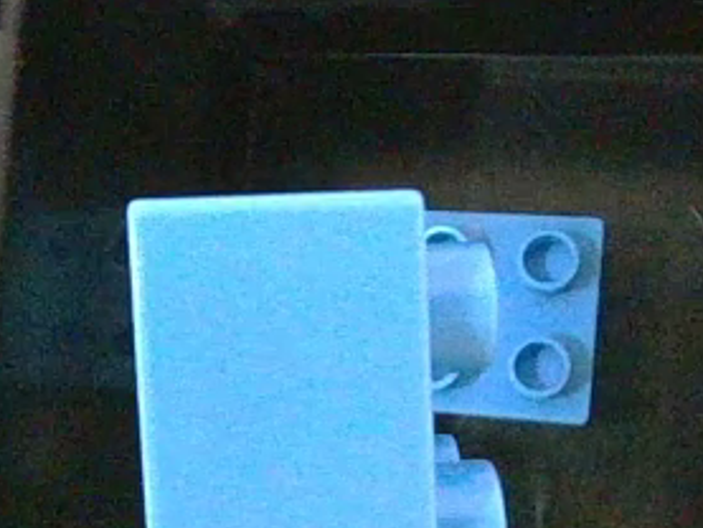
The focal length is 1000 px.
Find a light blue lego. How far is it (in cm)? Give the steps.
Position in the image: (516, 277)
Edge pixels: (509, 416), (516, 213)
Apparent size = √((516 - 509)² + (416 - 213)²) = 203 px
Physical size ≈ 3.1 cm
Distance from the camera = focal length · physical size / apparent size = 1000 · 3.1 / 203 = 15.3 cm
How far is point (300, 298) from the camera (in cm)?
6.4
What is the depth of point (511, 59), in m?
0.17
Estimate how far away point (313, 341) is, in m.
0.06
